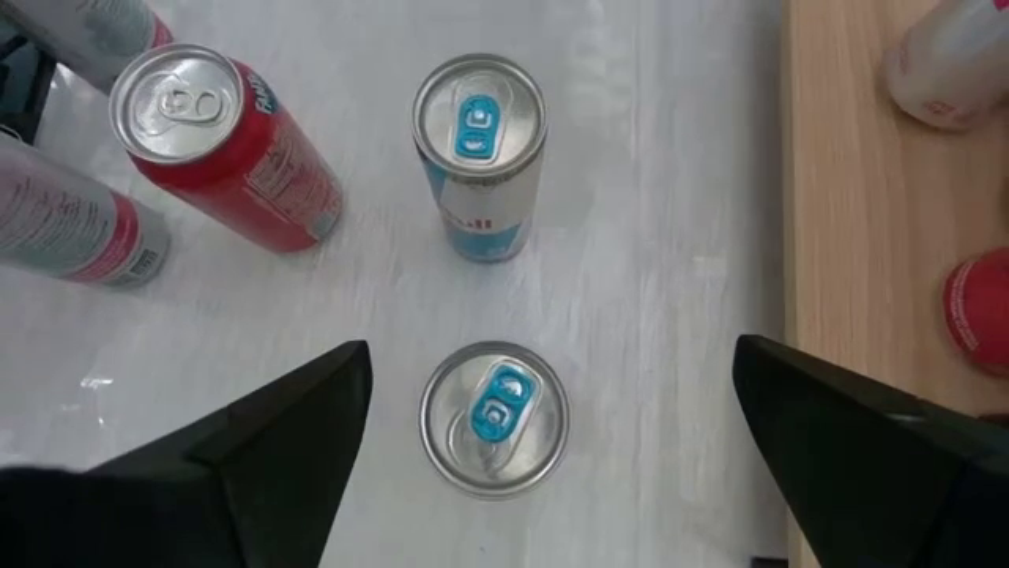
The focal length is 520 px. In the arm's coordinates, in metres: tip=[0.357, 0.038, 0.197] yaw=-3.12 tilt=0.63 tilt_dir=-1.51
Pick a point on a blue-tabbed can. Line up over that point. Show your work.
Blue-tabbed can: at (492, 414)
Going straight down, the gripper lands at: (541, 394)
Offset right in the picture ~ -0.016 m
Offset up in the picture ~ -0.007 m
Picture right, in the arm's axes = (cos(yaw), sin(yaw)) = (cos(-3.12), sin(-3.12)) = (-1.000, -0.022)
Picture up, in the arm's axes = (-sin(yaw), cos(yaw)) = (0.022, -1.000)
Move = offset right * picture right + offset up * picture up = -0.016 * (-1.000, -0.022) + (-0.007) * (0.022, -1.000) = (0.016, 0.007) m
New position = tip + move = (0.357, 0.038) + (0.016, 0.007) = (0.373, 0.045) m
Length of the move = sqrt(0.016**2 + 0.007**2) = 0.017 m
Already lined up (within 0.02 m)? 0.017 < 0.02, so yes
